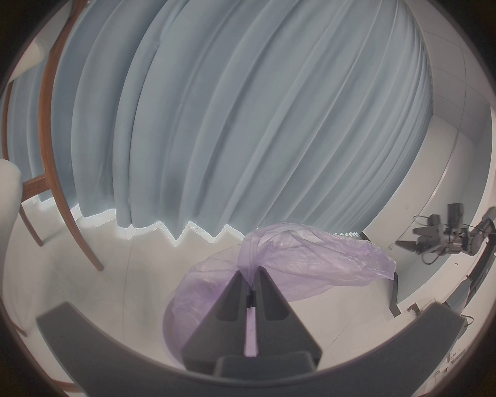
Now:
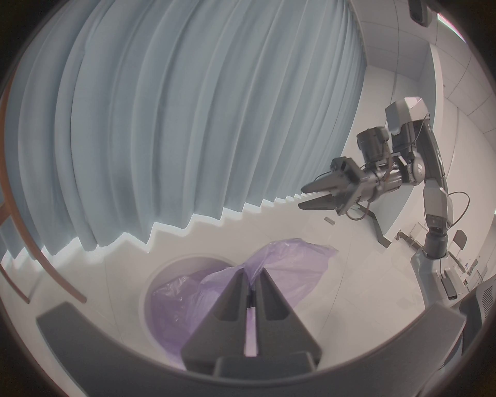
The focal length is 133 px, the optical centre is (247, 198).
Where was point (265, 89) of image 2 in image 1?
[333, 128]
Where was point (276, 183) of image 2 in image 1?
[313, 218]
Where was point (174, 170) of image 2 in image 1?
[225, 185]
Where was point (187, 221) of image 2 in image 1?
[219, 230]
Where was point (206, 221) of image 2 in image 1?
[236, 235]
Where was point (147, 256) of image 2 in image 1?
[173, 249]
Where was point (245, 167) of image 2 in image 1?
[289, 198]
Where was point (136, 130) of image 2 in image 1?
[200, 143]
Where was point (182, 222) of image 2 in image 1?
[215, 231]
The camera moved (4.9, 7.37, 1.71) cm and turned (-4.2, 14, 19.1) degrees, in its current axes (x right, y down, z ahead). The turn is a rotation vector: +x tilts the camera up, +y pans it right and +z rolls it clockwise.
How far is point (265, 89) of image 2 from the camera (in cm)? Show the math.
Same point in image 1: (333, 128)
Lens distortion: too large to triangulate
Depth: about 55.4 cm
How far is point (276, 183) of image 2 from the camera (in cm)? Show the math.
Same point in image 1: (313, 218)
Lens distortion: too large to triangulate
Depth: about 108.8 cm
